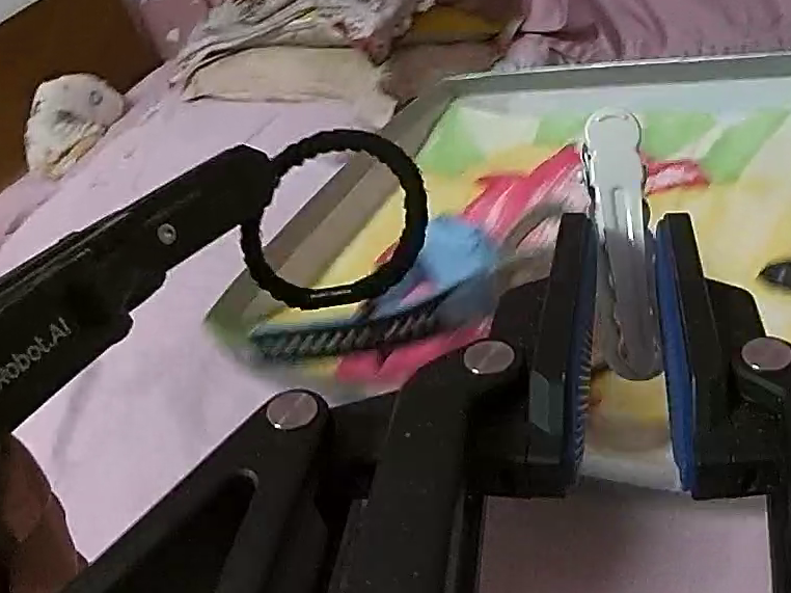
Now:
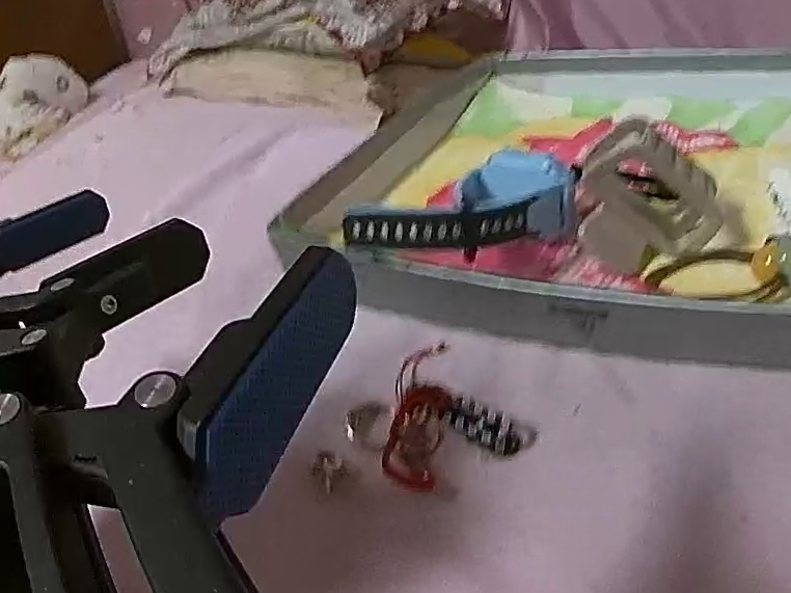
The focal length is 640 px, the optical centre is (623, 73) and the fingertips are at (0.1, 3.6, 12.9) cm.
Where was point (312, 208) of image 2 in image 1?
[248, 295]
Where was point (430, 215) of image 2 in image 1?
[334, 324]
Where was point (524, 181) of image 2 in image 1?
[451, 262]
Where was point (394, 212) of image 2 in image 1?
[290, 325]
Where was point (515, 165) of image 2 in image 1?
[445, 240]
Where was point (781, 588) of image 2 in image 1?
out of view
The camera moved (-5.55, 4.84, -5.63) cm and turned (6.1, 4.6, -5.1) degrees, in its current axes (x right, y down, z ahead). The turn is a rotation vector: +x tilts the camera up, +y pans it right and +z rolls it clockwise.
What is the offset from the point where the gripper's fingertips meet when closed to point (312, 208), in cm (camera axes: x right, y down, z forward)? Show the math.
Match in image 1: (248, 295)
Lens distortion: too large to triangulate
Depth by eye ≈ 30.1 cm
Right of the camera ≈ -16.2 cm
Down from the camera ≈ 7.0 cm
From the fingertips = (right, down, depth) − fingertips = (-16.2, 7.0, 30.1) − (0.1, 3.6, 12.9) = (-16.3, 3.4, 17.2) cm
Between the fingers? no
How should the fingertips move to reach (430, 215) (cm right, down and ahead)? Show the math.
Match in image 1: (334, 324)
Lens distortion: too large to triangulate
Depth by eye ≈ 23.7 cm
Right of the camera ≈ -7.5 cm
Down from the camera ≈ 5.5 cm
From the fingertips = (right, down, depth) − fingertips = (-7.5, 5.5, 23.7) − (0.1, 3.6, 12.9) = (-7.6, 1.9, 10.8) cm
Between the fingers? no
